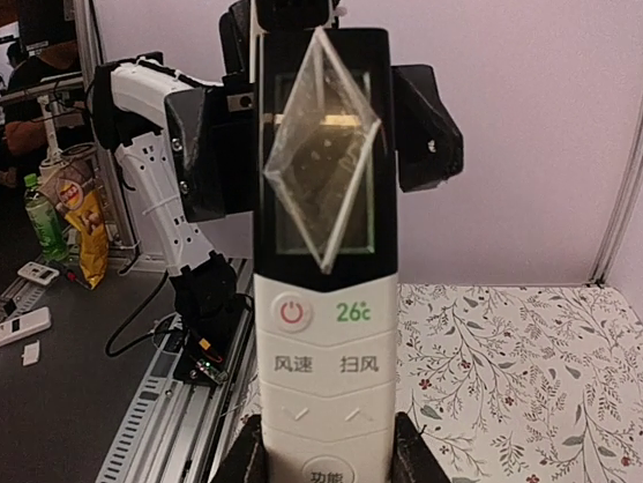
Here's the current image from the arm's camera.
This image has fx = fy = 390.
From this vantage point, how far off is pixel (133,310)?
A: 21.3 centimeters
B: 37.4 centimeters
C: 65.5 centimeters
C
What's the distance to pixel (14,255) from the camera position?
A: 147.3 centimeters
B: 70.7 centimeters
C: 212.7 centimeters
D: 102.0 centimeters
C
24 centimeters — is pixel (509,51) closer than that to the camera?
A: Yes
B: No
B
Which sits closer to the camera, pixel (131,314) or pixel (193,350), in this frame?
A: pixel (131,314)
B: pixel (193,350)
B
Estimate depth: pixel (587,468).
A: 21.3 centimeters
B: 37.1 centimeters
B
